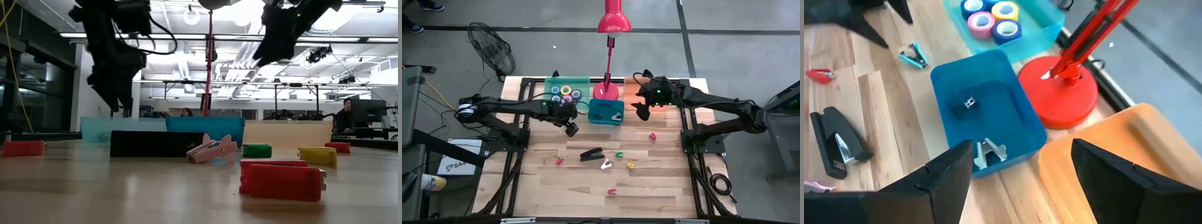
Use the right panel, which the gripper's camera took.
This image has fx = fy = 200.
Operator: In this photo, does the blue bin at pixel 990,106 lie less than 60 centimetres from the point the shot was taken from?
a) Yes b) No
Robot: a
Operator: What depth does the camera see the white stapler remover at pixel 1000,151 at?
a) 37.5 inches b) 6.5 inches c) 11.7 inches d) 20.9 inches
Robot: c
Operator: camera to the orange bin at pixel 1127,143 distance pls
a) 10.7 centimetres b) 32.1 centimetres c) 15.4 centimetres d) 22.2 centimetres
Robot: b
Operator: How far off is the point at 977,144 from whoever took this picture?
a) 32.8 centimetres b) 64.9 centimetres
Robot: a
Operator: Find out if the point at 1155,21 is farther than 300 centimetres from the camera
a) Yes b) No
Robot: b
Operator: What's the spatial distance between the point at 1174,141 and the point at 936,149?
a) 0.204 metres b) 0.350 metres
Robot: b
